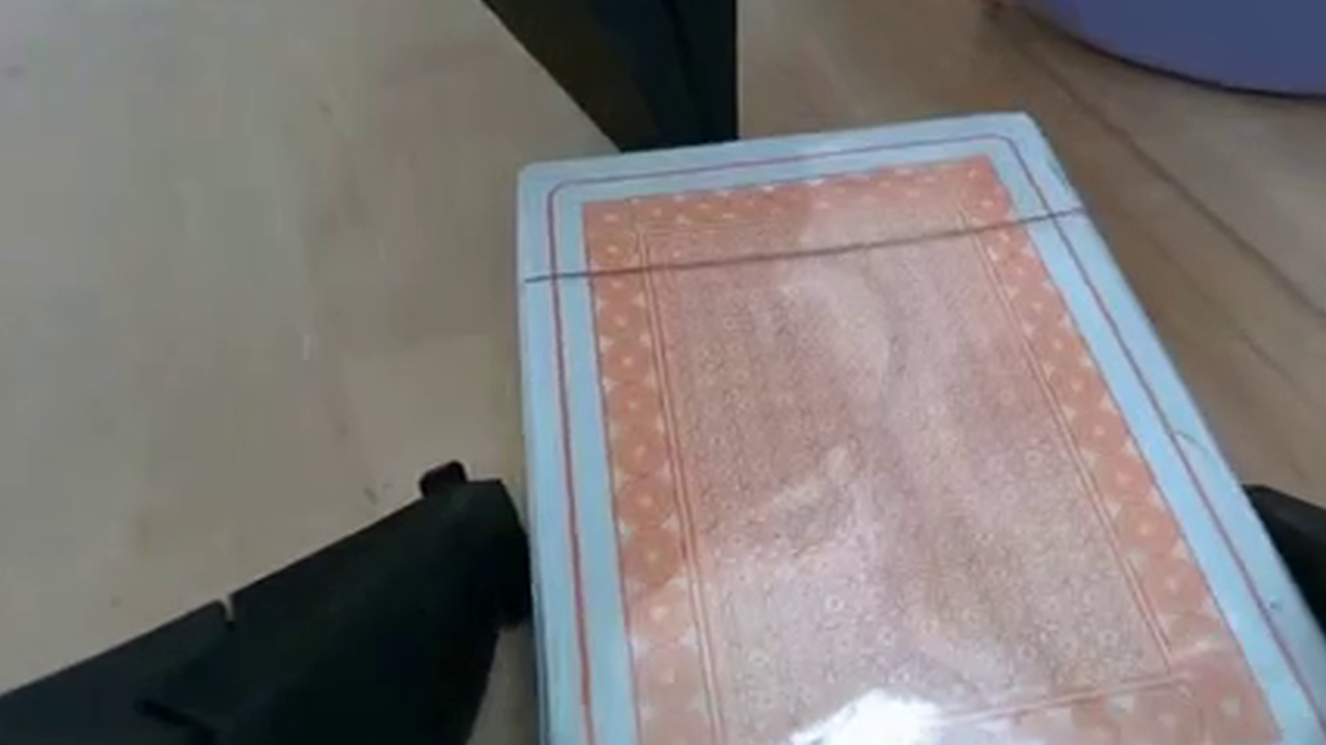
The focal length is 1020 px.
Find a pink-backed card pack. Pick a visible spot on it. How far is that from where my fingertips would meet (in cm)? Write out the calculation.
Where the fingertips would meet: at (871, 522), depth ≈ 10.9 cm
Pink-backed card pack: at (942, 675), depth ≈ 7.5 cm
Forward = object depth - fingertip depth = 7.5 - 10.9 = -3.4 cm
Right of the fingertips ≈ 0.2 cm
Down from the fingertips ≈ 0.5 cm
Straight-line distance = sqrt(forward^2 + right^2 + down^2) = sqrt((-3.4)^2 + 0.2^2 + 0.5^2) = 3.4 cm
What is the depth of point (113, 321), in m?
0.114
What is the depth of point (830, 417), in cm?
9.0
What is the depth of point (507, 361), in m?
0.113
